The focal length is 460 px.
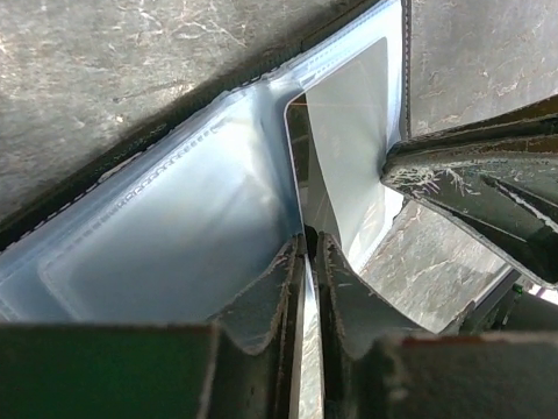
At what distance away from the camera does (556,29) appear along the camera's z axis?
313 mm

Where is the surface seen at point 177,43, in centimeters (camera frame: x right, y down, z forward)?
(-2.3, -3.8, 10.4)

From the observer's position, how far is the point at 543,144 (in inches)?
5.59

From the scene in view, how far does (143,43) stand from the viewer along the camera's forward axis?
0.098m

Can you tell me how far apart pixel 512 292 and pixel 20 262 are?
436 millimetres

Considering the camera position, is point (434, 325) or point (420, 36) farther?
point (434, 325)

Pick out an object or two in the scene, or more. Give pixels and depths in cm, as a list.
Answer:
- silvery credit card (345, 135): 14.8 cm

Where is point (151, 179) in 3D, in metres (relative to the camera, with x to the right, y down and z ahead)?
(-0.028, -0.007, 0.104)

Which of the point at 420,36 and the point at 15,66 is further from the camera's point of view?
the point at 420,36

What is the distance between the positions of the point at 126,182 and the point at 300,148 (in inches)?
2.06

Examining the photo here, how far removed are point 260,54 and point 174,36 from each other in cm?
2.7

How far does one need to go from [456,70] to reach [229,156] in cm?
14.6

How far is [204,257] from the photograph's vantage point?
0.400 ft

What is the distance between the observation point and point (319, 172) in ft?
0.469

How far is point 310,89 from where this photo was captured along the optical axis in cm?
12.8

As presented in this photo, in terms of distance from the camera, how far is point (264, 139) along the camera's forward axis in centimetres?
12.5

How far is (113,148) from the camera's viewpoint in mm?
101

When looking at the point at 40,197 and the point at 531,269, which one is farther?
the point at 531,269
